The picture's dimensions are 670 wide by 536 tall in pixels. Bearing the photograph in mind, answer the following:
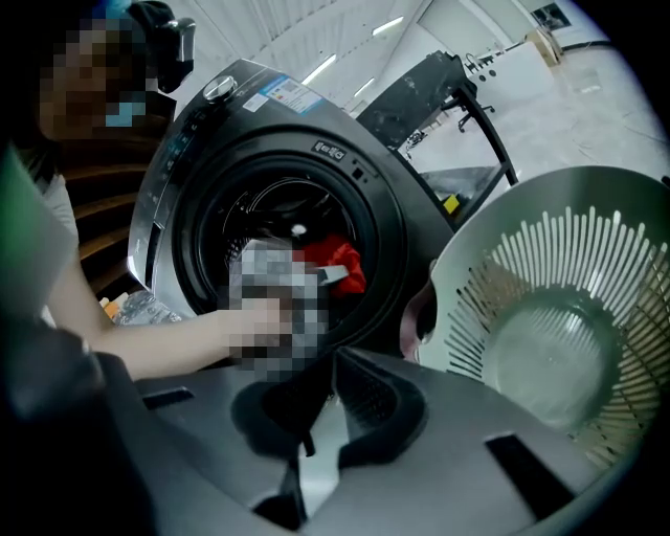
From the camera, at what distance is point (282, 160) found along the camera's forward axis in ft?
0.772

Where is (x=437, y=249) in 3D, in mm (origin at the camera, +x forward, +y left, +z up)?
(342, -239, 48)

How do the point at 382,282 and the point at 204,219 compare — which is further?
the point at 382,282

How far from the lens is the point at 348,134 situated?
9.08 inches

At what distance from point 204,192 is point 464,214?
0.783 m

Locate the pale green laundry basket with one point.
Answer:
(555, 313)

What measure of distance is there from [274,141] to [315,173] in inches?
3.60

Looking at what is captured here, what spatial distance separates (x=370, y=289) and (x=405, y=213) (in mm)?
181

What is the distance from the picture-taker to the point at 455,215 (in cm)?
52.8

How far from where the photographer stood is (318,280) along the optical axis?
24.4 centimetres

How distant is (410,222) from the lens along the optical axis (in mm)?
307

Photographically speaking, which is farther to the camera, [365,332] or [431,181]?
[431,181]

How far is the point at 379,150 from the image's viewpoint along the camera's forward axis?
252 millimetres

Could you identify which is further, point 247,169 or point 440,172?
point 440,172

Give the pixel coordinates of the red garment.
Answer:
(338,262)

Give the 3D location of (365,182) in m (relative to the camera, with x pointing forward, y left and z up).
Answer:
(0.271, -0.052, 0.162)

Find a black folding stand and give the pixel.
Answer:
[419, 94]

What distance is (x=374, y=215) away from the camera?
295 mm

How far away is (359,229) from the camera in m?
0.312

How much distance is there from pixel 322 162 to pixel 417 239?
24.6cm
